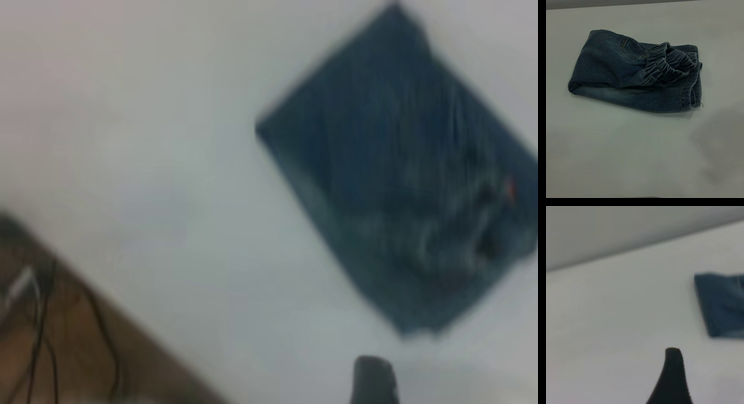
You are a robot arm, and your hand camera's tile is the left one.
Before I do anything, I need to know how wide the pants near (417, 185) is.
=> About 25.6 centimeters
